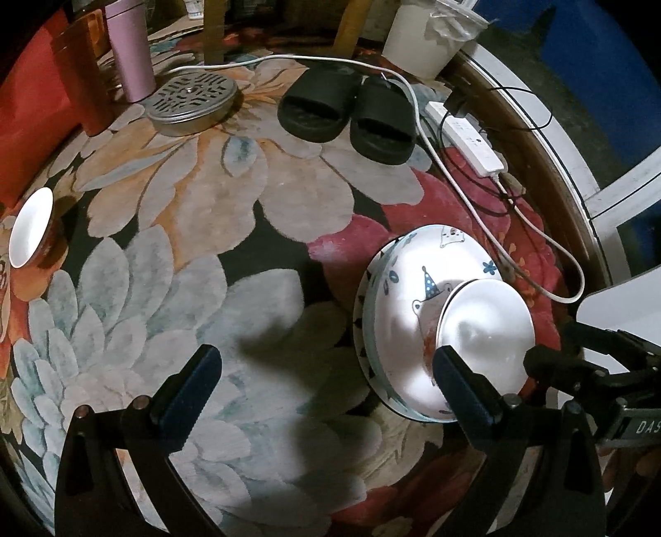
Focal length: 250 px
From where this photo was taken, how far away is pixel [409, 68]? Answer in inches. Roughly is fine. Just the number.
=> 18
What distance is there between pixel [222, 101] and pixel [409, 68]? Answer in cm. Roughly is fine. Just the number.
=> 48
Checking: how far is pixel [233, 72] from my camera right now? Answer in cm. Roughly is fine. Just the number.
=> 33
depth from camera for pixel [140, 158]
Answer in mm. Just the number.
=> 242
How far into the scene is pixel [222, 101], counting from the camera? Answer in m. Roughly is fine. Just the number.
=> 0.26
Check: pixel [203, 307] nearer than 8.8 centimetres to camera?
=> no
